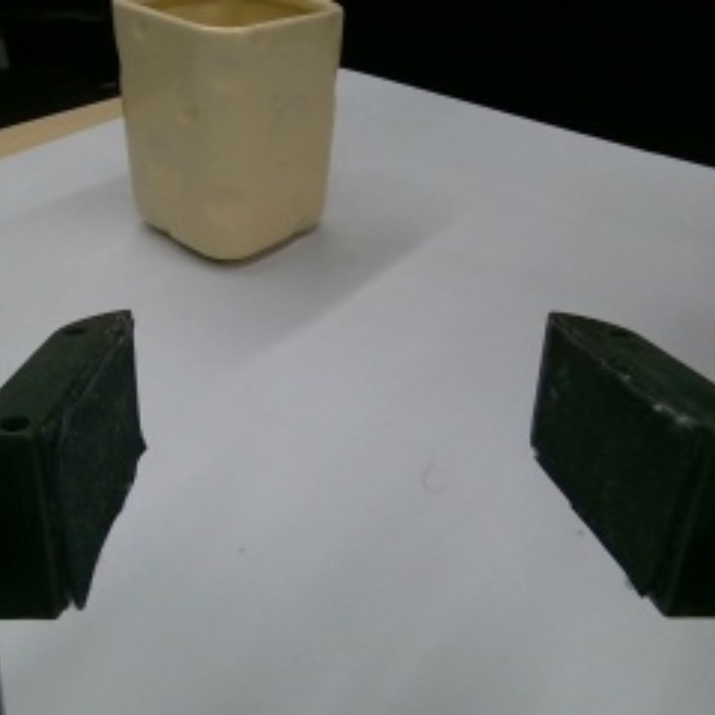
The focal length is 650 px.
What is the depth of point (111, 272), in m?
0.31
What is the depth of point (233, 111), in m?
0.27
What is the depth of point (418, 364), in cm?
26.8
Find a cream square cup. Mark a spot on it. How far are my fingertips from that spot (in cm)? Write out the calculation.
Where the fingertips would meet: at (352, 369), depth ≈ 11.2 cm
Cream square cup: at (227, 61), depth ≈ 25.1 cm
Ahead = object depth - fingertip depth = 25.1 - 11.2 = 13.9 cm
Right of the fingertips ≈ -3.6 cm
Down from the fingertips ≈ -11.8 cm
Distance = √(ahead² + right² + down²) = √(13.9² + (-3.6)² + (-11.8)²) = 18.6 cm
